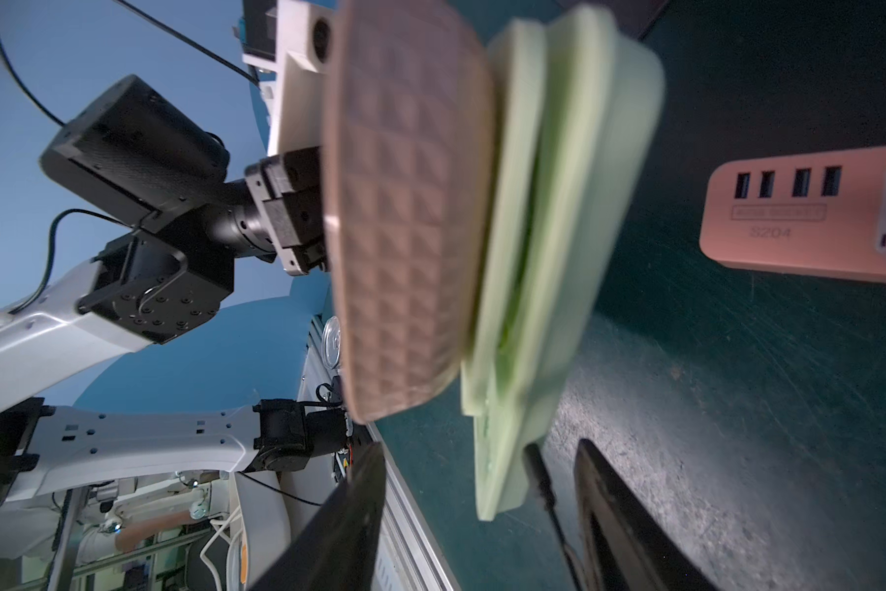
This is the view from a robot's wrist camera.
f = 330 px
To point the jaws dead-on at the orange power strip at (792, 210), how much should they move horizontally and vertically in the gripper's own frame?
a: 14.7 cm right; 4.6 cm up b: 14.7 cm left; 4.6 cm up c: 14.7 cm left; 4.6 cm down d: 14.7 cm right; 4.6 cm down
a
What's the remaining forward stroke to the orange power strip?
a: 8.8 cm b: 14.3 cm
a
